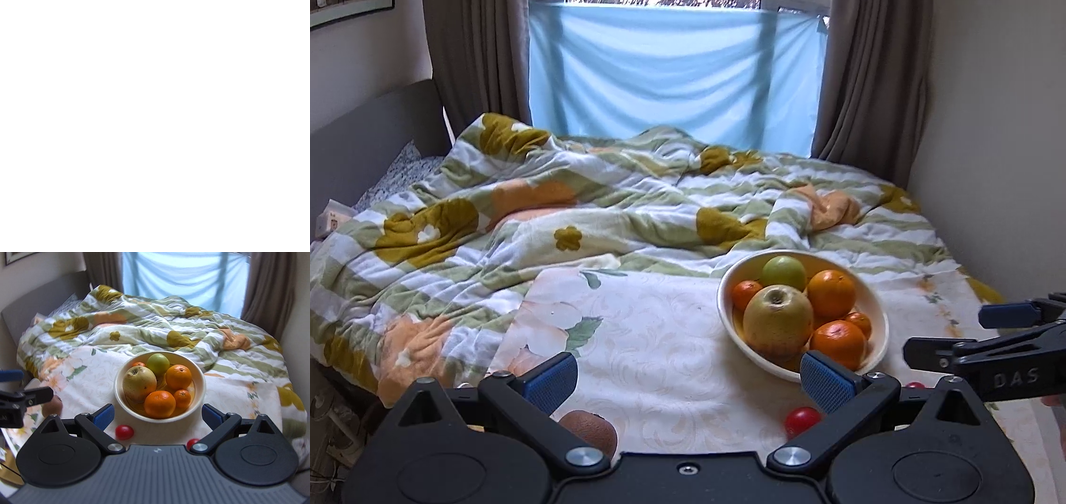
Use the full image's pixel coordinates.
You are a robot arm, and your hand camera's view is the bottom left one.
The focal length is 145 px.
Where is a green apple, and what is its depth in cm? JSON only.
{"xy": [158, 363], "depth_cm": 31.6}
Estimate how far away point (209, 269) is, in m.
1.023
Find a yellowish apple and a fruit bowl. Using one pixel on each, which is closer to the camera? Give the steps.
Yellowish apple: at (139, 384), depth ~ 26.5 cm
Fruit bowl: at (200, 386), depth ~ 29.8 cm
Compare the depths: 26.5 < 29.8
Closer: yellowish apple
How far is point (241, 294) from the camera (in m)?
1.058
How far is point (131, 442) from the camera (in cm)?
23.8
